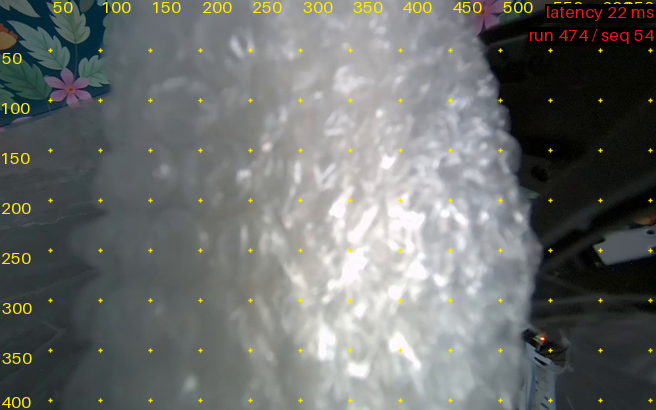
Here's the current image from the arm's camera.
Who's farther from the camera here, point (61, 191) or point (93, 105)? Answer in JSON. {"value": "point (93, 105)"}
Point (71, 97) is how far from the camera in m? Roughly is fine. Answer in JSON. {"value_m": 0.39}
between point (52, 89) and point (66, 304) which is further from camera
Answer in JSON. {"value": "point (52, 89)"}
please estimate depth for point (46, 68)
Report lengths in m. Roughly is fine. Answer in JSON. {"value_m": 0.35}
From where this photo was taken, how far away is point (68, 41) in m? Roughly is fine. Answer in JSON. {"value_m": 0.35}
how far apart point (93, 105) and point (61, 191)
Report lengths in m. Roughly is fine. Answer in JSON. {"value_m": 0.18}
